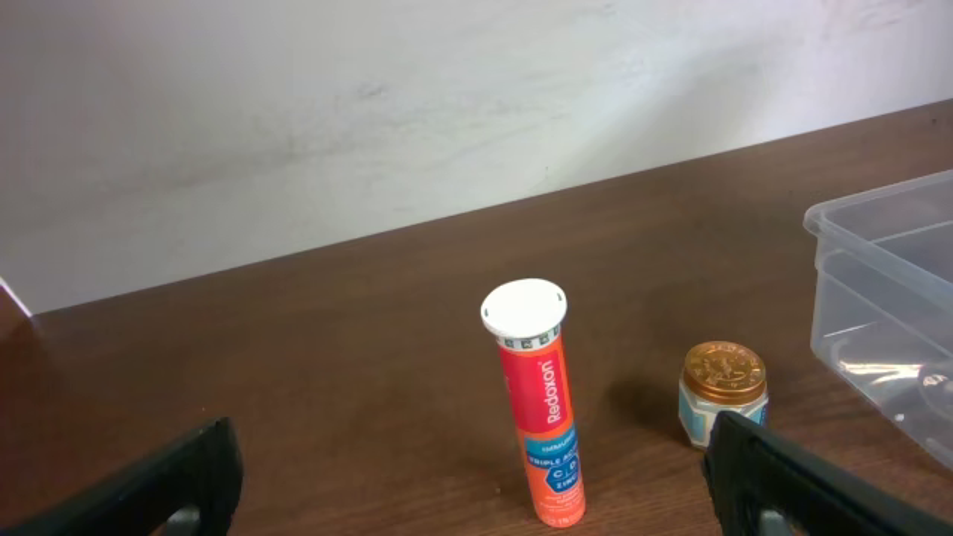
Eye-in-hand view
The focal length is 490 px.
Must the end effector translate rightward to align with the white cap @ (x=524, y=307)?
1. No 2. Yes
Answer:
2.
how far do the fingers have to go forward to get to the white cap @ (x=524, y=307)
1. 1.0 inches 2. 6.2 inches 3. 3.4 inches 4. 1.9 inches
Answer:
3.
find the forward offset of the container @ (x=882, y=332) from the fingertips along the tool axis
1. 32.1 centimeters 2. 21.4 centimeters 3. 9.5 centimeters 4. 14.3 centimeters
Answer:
4.
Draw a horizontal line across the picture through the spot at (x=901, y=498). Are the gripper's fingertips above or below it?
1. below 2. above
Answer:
2.
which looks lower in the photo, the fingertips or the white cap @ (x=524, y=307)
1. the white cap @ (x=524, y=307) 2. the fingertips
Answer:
2.
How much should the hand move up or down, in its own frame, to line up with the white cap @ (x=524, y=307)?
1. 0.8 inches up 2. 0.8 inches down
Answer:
2.
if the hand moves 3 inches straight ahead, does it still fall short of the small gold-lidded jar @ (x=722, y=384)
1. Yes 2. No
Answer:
1.
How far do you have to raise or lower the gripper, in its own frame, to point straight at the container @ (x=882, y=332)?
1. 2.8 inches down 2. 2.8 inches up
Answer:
1.
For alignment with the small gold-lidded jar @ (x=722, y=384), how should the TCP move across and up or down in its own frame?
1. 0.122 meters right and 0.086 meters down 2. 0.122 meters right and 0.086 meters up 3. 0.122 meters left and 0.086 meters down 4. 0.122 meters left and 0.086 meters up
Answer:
1.
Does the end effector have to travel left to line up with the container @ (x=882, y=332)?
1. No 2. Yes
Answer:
1.
